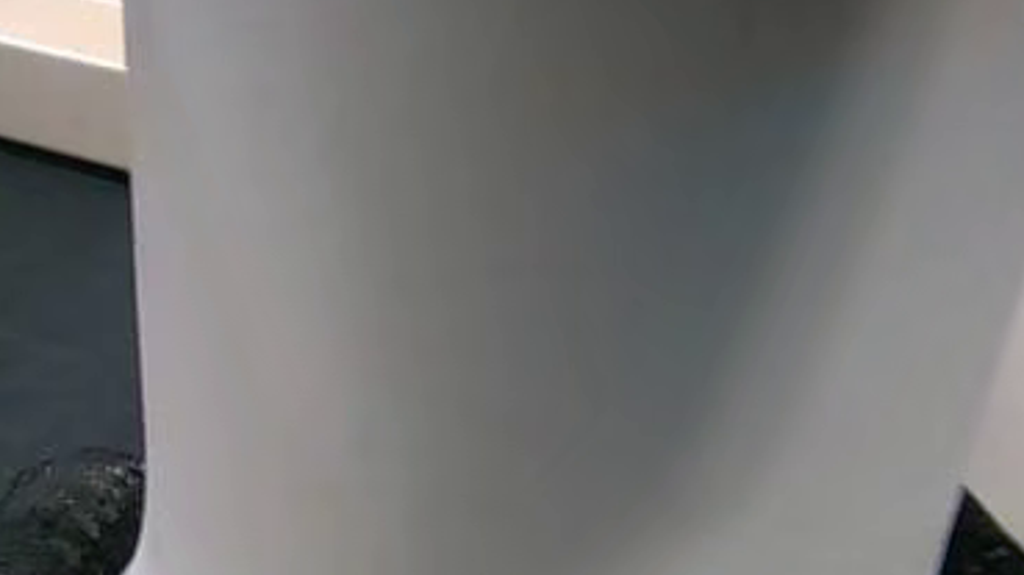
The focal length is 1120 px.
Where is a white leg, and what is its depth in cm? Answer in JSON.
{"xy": [589, 190], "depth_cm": 5.0}
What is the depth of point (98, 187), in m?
0.35
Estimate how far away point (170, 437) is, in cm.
6.3
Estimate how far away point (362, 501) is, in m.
0.06
